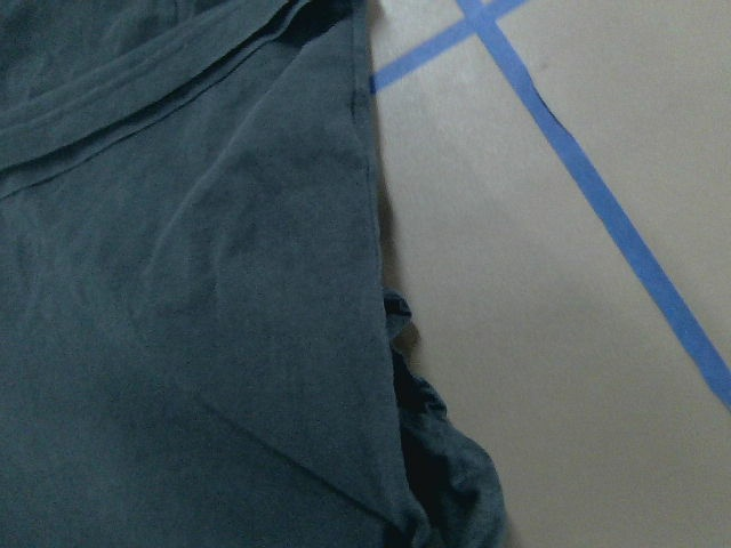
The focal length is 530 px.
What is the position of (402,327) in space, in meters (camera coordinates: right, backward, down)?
(0.015, -0.224, 0.023)

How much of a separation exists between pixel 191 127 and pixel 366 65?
0.093 m

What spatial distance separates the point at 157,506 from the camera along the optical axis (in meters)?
0.231

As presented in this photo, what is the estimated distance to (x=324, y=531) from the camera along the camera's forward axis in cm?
20.5

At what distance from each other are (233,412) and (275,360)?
0.029 m

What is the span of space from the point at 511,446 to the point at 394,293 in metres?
0.078

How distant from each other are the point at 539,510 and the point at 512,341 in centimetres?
6.6

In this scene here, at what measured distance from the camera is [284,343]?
0.724ft

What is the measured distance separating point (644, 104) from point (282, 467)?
8.47 inches

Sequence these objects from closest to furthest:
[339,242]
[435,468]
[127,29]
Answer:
[435,468], [339,242], [127,29]

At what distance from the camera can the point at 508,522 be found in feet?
0.680

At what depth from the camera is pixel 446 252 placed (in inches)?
9.12

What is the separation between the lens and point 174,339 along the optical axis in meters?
0.236

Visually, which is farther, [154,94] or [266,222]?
[154,94]

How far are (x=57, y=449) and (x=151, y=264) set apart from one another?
100 millimetres

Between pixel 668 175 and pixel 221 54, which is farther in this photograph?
pixel 221 54

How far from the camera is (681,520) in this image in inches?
7.66

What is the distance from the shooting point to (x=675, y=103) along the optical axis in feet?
0.723

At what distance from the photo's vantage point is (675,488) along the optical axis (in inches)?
7.74

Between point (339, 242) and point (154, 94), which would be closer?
point (339, 242)

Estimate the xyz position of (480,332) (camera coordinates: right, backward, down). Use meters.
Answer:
(0.048, -0.223, 0.026)

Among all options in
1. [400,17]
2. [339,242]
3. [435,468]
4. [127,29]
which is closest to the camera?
[435,468]

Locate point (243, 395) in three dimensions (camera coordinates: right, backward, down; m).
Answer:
(-0.052, -0.222, 0.052)
